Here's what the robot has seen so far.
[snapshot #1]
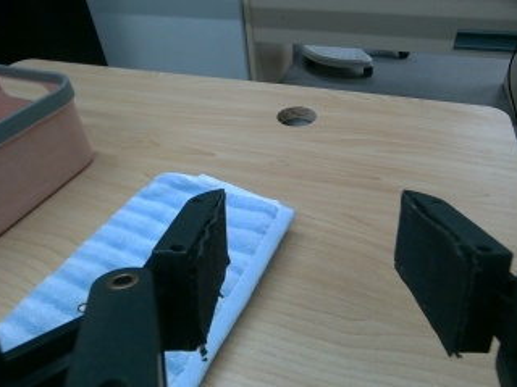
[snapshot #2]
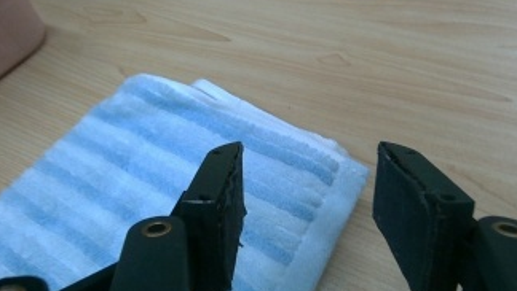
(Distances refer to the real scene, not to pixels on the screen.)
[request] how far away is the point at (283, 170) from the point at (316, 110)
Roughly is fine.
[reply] 6 cm
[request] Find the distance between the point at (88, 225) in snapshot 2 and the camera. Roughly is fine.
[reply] 15 cm
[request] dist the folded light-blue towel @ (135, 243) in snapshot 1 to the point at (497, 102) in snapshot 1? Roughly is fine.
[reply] 175 cm
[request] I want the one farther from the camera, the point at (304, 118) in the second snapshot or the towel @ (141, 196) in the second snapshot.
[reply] the point at (304, 118) in the second snapshot
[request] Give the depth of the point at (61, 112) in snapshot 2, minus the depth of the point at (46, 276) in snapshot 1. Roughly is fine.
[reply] -7 cm
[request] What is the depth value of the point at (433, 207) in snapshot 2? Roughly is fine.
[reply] 7 cm
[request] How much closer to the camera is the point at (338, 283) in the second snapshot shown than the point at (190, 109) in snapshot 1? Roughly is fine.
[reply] 33 cm
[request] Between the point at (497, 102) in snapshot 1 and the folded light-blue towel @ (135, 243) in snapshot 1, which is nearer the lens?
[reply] the folded light-blue towel @ (135, 243) in snapshot 1
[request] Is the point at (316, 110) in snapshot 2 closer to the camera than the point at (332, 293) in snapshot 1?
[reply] yes
